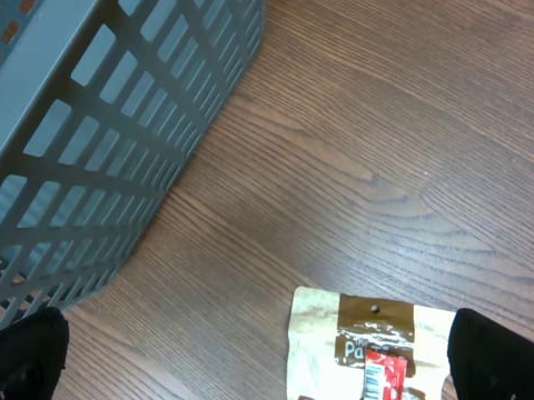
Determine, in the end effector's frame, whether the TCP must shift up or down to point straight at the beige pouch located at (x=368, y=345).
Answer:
down
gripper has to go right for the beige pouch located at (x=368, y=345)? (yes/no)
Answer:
yes
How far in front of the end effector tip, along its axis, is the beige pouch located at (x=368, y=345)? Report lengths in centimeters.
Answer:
about 16.5 centimeters
